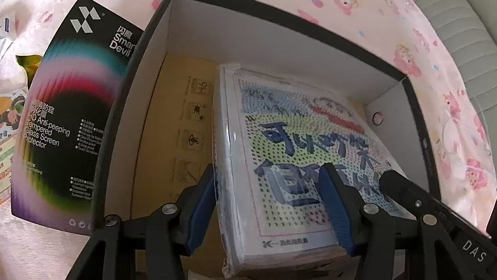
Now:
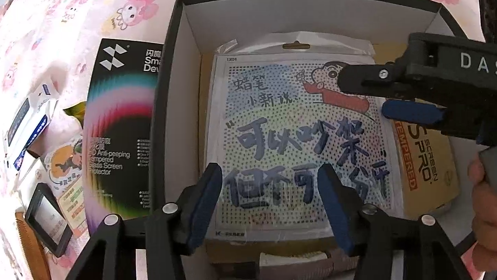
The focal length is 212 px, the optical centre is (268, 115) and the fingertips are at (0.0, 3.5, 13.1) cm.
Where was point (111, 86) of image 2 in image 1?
[73, 50]
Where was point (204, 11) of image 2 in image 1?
[186, 9]
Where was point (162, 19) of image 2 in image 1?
[143, 0]
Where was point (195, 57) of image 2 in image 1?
[161, 53]
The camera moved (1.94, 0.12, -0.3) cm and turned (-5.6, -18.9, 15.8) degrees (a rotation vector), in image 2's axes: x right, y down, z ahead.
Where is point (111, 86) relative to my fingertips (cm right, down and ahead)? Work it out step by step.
In image 1: (73, 50)
Lens distortion: too large to triangulate
Depth ~ 14.9 cm
Right of the camera ~ -13.8 cm
Down from the camera ~ -2.5 cm
Offset = (right, down, depth) - fingertips = (-13.8, -2.5, 14.9) - (0.0, 3.5, 13.1) = (-13.8, -6.0, 1.8) cm
Between the fingers? no
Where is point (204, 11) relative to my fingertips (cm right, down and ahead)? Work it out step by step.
In image 1: (186, 9)
Lens distortion: too large to triangulate
Depth ~ 16.8 cm
Right of the camera ~ -5.6 cm
Down from the camera ~ -9.2 cm
Offset = (right, down, depth) - fingertips = (-5.6, -9.2, 16.8) - (0.0, 3.5, 13.1) = (-5.6, -12.7, 3.7) cm
Between the fingers? no
